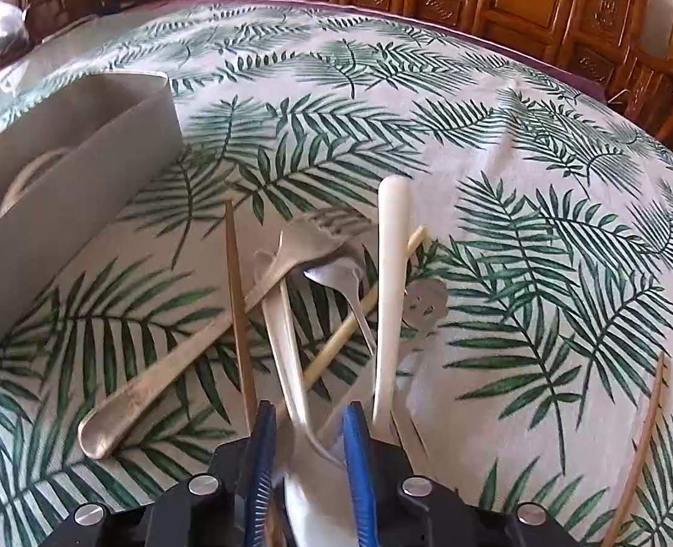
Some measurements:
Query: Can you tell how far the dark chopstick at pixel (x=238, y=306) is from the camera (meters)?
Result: That's 0.159 m.
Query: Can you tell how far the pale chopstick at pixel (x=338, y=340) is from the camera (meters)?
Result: That's 0.150 m.
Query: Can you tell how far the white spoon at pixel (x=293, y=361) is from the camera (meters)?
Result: That's 0.136 m.
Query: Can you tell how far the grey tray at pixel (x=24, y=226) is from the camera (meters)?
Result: That's 0.135 m.
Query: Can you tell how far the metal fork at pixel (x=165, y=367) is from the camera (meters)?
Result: That's 0.139 m.
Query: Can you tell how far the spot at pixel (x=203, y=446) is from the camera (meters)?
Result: That's 0.123 m.
